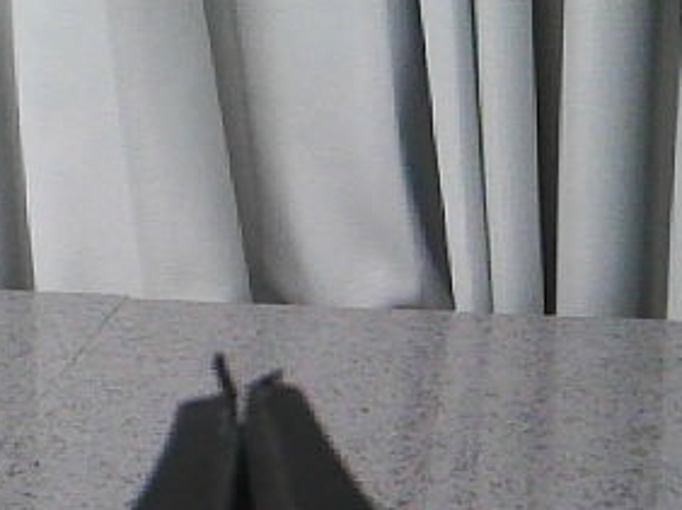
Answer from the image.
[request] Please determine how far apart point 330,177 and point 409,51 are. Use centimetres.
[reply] 8.6 cm.
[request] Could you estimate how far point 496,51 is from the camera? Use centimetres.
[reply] 62.6 cm.
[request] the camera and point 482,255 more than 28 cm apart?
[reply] Yes.
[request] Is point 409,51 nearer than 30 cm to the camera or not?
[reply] No.
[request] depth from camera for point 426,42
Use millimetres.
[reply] 633 mm.
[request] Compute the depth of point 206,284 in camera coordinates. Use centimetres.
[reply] 67.0 cm.
